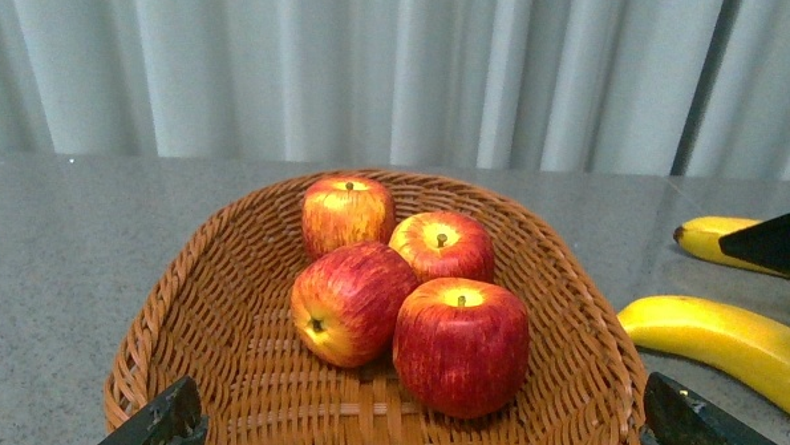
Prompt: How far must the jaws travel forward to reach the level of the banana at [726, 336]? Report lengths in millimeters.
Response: Around 179 millimeters forward.

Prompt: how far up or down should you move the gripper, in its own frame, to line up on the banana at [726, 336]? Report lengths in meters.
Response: The gripper's vertical error to the banana at [726, 336], expressed in its own frame, is 0.125 meters down.

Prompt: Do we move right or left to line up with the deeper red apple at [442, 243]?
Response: The answer is right.

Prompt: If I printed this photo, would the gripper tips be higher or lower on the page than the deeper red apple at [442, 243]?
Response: The gripper tips are lower in the photo.

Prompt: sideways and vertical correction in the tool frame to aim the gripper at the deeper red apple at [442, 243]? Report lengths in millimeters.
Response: Move the gripper 40 millimeters to the right and 81 millimeters down.

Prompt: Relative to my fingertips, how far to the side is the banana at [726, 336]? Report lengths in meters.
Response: That's 0.212 meters to the right.

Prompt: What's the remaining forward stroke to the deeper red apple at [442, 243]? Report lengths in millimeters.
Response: 216 millimeters.

